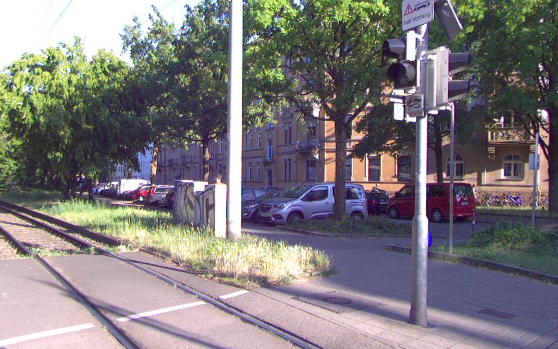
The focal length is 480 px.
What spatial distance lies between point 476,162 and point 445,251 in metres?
31.0

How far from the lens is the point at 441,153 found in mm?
34446

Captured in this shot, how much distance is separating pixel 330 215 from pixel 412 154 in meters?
26.8

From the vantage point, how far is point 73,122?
26363 mm

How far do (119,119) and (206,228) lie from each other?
18563 mm

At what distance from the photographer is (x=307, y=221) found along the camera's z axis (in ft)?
54.2

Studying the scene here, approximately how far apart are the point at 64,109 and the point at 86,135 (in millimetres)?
1803

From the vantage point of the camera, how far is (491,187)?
38835 millimetres

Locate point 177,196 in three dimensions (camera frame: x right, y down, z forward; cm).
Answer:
(-295, 63, 1358)

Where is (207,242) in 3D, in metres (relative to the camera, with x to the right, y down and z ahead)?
(-1.43, 1.30, 9.33)

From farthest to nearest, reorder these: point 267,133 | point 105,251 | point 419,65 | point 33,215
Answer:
point 267,133, point 33,215, point 105,251, point 419,65

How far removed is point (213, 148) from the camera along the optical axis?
68522 millimetres

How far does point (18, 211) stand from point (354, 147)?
23.7 m

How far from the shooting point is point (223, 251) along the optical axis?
8387 mm

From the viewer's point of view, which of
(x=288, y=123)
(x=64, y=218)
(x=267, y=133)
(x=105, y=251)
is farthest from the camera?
(x=267, y=133)

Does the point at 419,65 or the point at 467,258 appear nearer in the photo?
the point at 419,65

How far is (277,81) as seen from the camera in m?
18.8

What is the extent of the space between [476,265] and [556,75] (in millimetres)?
21981

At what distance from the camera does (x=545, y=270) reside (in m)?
8.81

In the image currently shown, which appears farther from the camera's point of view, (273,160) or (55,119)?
(273,160)

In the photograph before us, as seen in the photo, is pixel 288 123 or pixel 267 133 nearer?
pixel 288 123

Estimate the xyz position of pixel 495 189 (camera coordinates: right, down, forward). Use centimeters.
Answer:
(1601, 112, 3871)

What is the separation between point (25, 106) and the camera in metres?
24.4
